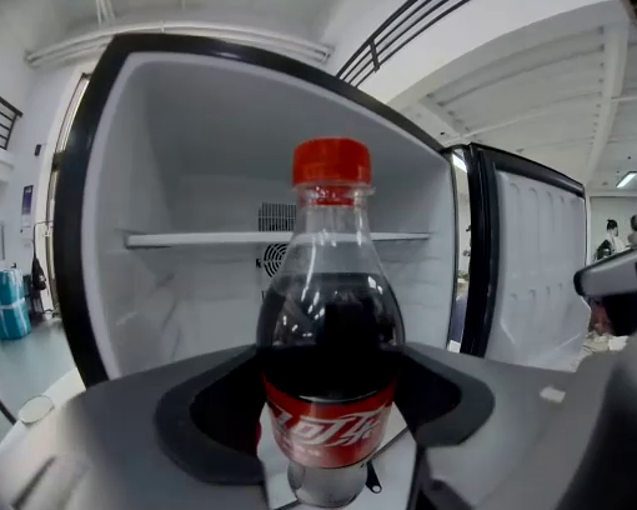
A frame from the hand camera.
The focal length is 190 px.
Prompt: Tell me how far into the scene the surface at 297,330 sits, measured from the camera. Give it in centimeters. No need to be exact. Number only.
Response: 8

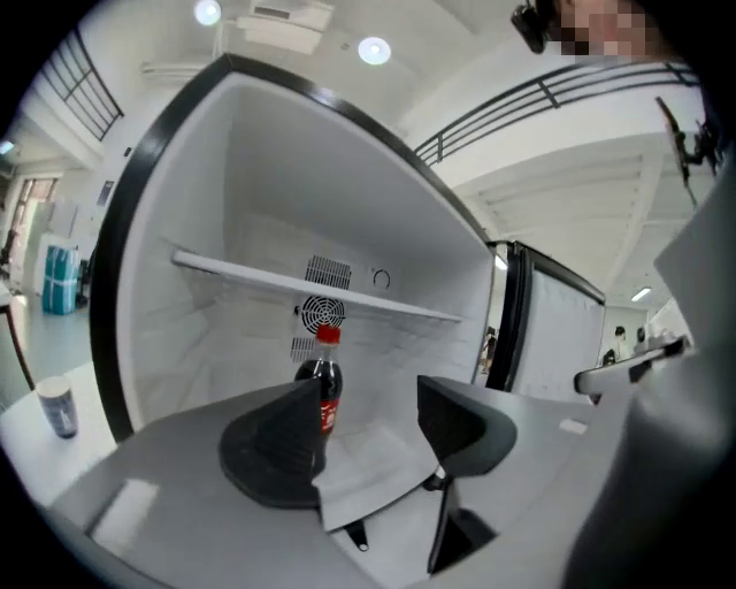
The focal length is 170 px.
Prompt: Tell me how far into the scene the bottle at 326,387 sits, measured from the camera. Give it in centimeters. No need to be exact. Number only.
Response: 18

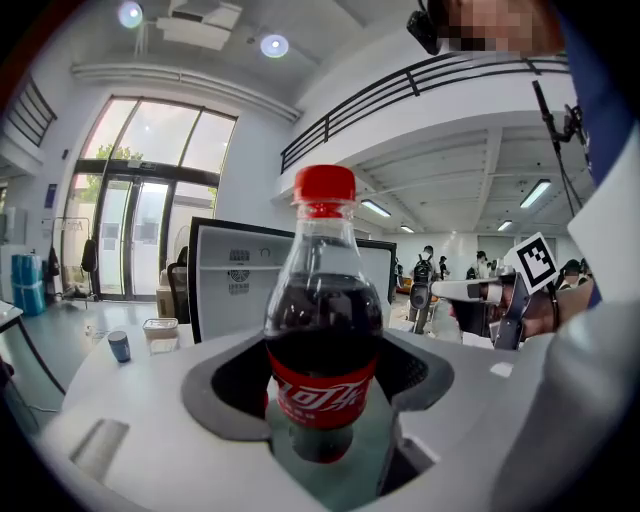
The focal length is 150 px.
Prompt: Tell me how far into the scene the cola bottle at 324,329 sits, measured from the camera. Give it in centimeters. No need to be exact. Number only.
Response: 7

